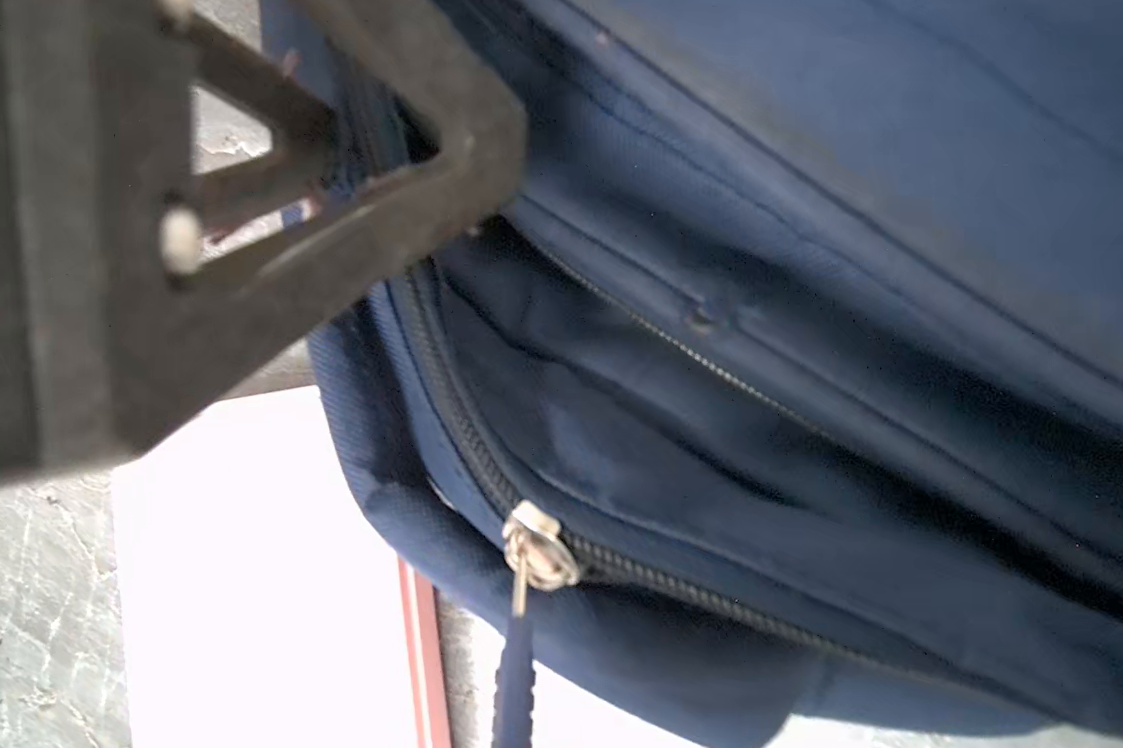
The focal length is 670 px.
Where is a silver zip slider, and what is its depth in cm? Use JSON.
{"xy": [544, 567], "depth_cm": 13.7}
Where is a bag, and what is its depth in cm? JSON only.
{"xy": [918, 38], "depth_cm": 12.3}
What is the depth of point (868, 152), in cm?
12.1
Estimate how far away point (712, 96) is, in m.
0.12
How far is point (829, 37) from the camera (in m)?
0.12
